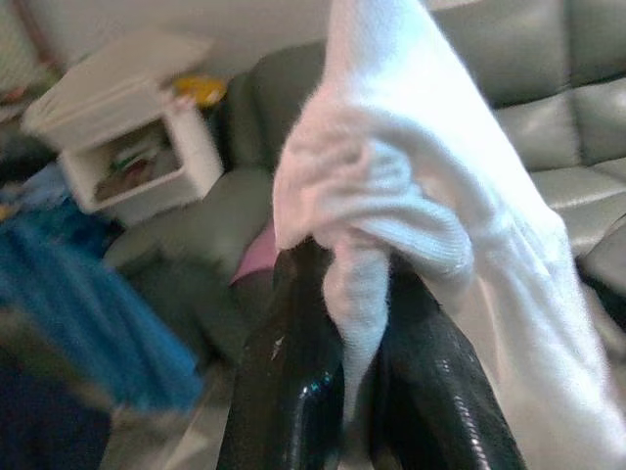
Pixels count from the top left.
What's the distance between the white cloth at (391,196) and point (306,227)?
Roughly 0.016 m.
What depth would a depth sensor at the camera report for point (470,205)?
Roughly 0.081 m.
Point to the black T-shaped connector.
No black T-shaped connector in view.
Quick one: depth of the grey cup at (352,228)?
Not found.
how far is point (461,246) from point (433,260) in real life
Roughly 0.008 m.
